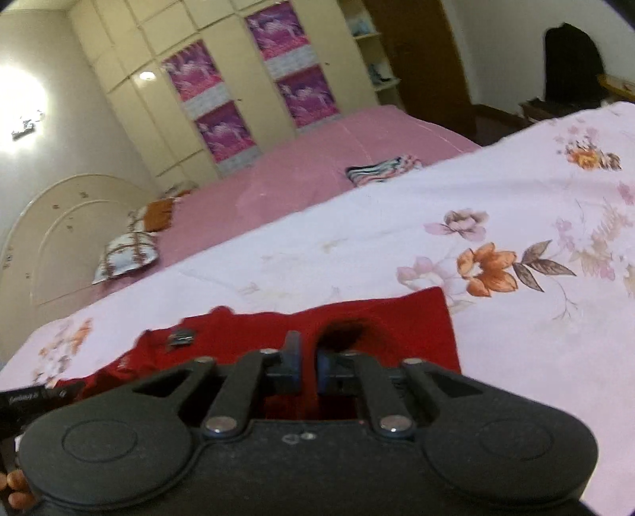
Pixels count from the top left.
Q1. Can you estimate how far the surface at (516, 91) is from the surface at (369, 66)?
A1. roughly 1.37 m

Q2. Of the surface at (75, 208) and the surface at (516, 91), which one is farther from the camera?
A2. The surface at (516, 91) is further.

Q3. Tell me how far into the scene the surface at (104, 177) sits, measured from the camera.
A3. Roughly 1.61 m from the viewpoint.

